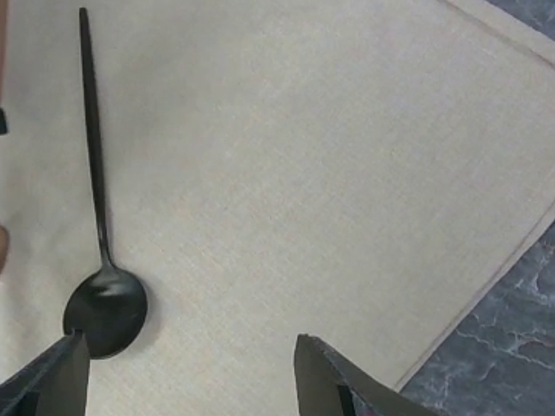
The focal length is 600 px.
Query: what's the real distance the surface at 49,61 to the surface at 470,204
Options: 175 mm | 84 mm | 122 mm | 253 mm
Result: 253 mm
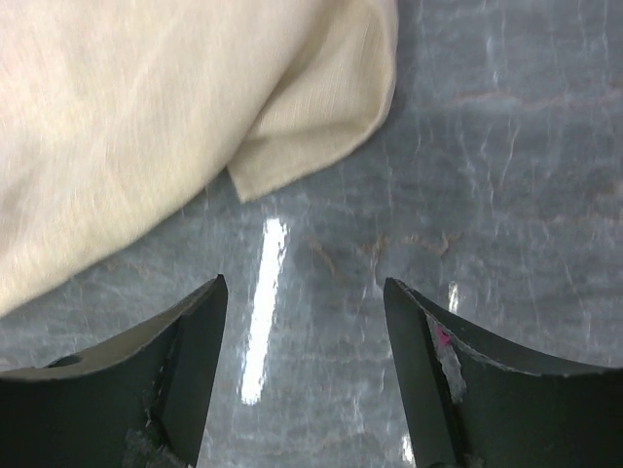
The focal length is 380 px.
Query: what's the real distance the surface at 174,47 to the surface at 59,34
Options: 41 mm | 86 mm | 178 mm | 20 mm
Result: 86 mm
